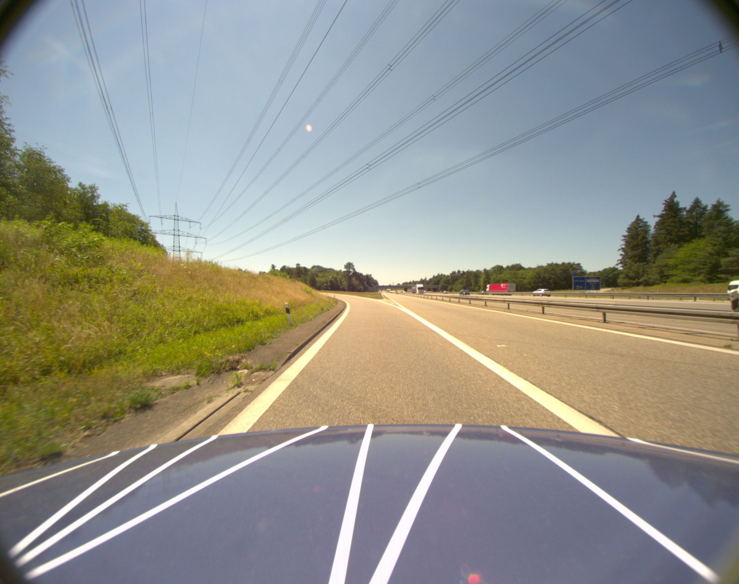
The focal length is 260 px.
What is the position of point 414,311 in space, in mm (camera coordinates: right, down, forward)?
(3531, 1359, 21084)

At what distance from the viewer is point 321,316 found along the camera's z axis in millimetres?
16176

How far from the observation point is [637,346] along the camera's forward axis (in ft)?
24.0

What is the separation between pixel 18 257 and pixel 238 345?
20.0 feet

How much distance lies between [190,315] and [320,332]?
448 cm

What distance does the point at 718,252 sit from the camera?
65906 mm

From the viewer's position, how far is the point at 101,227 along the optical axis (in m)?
34.7

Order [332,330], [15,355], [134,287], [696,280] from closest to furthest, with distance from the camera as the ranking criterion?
[15,355]
[134,287]
[332,330]
[696,280]

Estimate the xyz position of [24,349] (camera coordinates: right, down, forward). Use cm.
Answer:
(-598, 94, 448)

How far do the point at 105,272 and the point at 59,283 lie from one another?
164 cm

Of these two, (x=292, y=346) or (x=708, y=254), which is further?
(x=708, y=254)

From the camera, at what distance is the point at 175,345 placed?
650cm

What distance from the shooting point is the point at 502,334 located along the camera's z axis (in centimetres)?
987

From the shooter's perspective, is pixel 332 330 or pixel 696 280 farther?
pixel 696 280

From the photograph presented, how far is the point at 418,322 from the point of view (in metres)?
13.8

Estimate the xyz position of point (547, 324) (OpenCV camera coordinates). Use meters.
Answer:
(8.00, 1.35, 11.75)

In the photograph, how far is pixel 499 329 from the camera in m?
11.0

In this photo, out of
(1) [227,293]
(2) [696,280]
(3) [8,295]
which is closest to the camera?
(3) [8,295]

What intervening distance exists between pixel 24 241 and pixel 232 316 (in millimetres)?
6185

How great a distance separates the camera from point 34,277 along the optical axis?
6.72 metres

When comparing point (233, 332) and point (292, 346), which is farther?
point (233, 332)

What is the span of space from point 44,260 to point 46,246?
7.64 feet

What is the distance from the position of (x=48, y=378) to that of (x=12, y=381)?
15.2 inches
